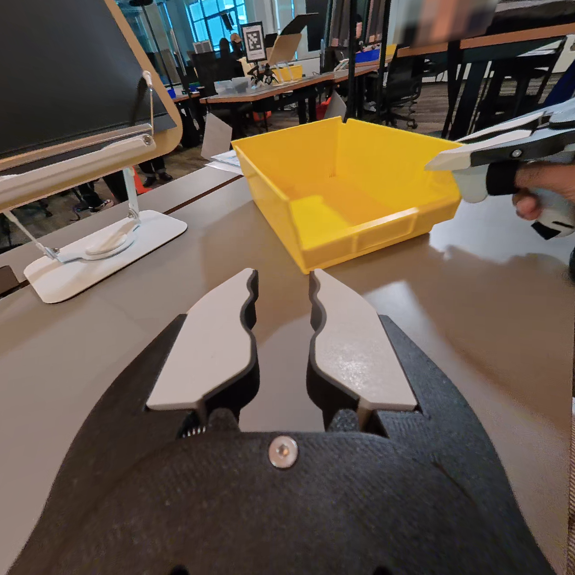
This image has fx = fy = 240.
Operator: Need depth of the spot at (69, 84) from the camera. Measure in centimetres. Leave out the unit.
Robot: 27.1
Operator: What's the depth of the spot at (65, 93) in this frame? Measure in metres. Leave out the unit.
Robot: 0.268
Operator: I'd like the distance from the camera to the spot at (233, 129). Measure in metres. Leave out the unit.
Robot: 2.316
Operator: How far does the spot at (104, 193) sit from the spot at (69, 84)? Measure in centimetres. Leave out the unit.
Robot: 348.8
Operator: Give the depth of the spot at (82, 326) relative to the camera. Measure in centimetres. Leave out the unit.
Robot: 28.2
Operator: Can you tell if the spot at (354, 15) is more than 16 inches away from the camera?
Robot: yes
